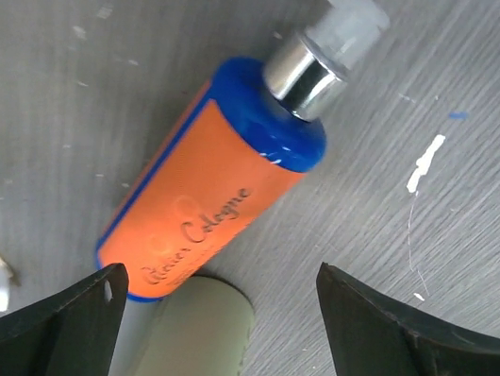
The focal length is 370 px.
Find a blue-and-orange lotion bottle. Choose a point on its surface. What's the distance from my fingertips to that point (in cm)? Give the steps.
Where the fingertips would meet: at (221, 273), depth: about 14.9 cm
Blue-and-orange lotion bottle: at (249, 135), depth: about 13.3 cm
Forward = object depth - fingertip depth = 13.3 - 14.9 = -1.6 cm
Right of the fingertips: about 1.0 cm
Down from the fingertips: about -5.1 cm
Straight-line distance = sqrt(forward^2 + right^2 + down^2) = sqrt((-1.6)^2 + 1.0^2 + (-5.1)^2) = 5.4 cm
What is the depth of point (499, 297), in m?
0.21
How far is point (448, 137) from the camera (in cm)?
16.8
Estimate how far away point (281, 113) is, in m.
0.14
